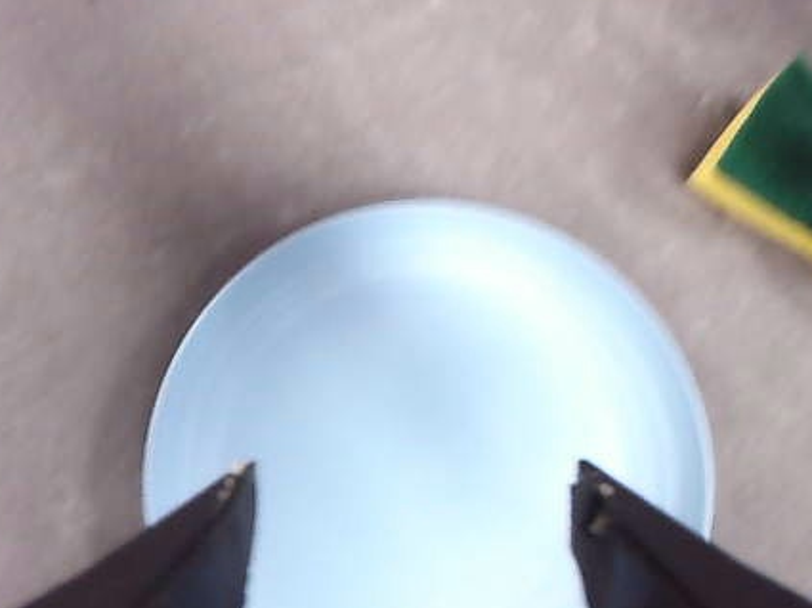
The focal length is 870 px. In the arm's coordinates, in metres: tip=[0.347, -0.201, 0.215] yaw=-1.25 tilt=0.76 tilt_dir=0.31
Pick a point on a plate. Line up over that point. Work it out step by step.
Plate: pixel (419, 362)
Spot straight below the gripper: (410, 602)
Gap right in the image ≈ 0.004 m
Gap up in the image ≈ 0.090 m
Image right, in the arm's axes = (cos(yaw), sin(yaw)) = (cos(-1.25), sin(-1.25)) = (0.315, -0.949)
Image up, in the arm's axes = (-sin(yaw), cos(yaw)) = (0.949, 0.315)
Move = gap right × image right + gap up × image up = 0.004 × (0.315, -0.949) + 0.090 × (0.949, 0.315) = (0.087, 0.025) m
Target = tip + move = (0.347, -0.201) + (0.087, 0.025) = (0.434, -0.176) m
Length of the move = √(0.087² + 0.025²) = 0.091 m
Lined up before the move (within 0.02 m)? 0.091 ≥ 0.02, so no
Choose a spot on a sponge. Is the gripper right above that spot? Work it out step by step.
Sponge: pixel (795, 171)
Spot straight below the gripper: (410, 602)
Gap right in the image ≈ 0.159 m
Gap up in the image ≈ 0.167 m
Image right, in the arm's axes = (cos(yaw), sin(yaw)) = (cos(-1.25), sin(-1.25)) = (0.315, -0.949)
Image up, in the arm's axes = (-sin(yaw), cos(yaw)) = (0.949, 0.315)
Move = gap right × image right + gap up × image up = 0.159 × (0.315, -0.949) + 0.167 × (0.949, 0.315) = (0.209, -0.098) m
Target = tip + move = (0.347, -0.201) + (0.209, -0.098) = (0.556, -0.299) m
Length of the move = √(0.209² + (-0.098)²) = 0.231 m
Lined up (within 0.02 m)? 0.231 ≥ 0.02, so no
